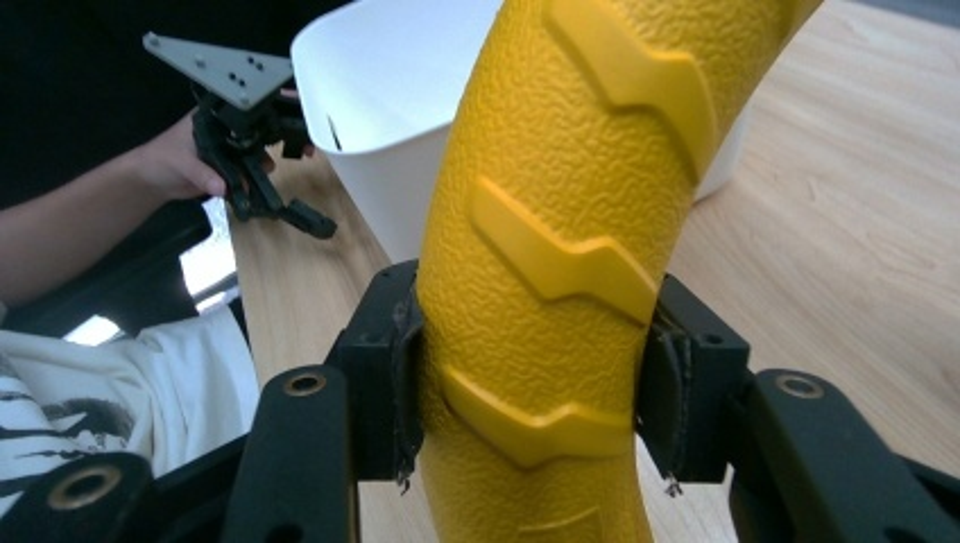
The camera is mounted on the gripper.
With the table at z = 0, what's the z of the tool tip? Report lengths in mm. 179 mm.
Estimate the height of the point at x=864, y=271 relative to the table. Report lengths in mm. 0 mm.
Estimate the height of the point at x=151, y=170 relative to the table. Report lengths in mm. 90 mm.
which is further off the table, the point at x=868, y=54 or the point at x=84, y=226 The point at x=84, y=226.
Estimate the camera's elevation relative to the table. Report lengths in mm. 268 mm.
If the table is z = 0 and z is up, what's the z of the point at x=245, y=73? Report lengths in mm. 141 mm.
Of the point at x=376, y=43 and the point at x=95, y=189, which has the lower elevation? The point at x=95, y=189.
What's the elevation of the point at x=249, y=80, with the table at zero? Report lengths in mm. 137 mm.
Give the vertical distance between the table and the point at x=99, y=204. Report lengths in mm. 70 mm.
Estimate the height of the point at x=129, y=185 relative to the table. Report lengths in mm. 80 mm.
